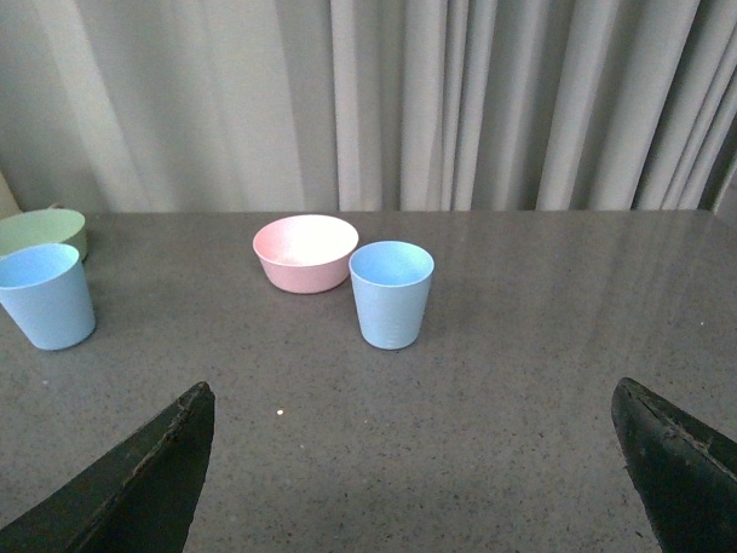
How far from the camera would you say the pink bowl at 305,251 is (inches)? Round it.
24
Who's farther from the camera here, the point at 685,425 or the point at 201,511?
point at 201,511
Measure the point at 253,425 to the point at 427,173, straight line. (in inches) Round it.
17
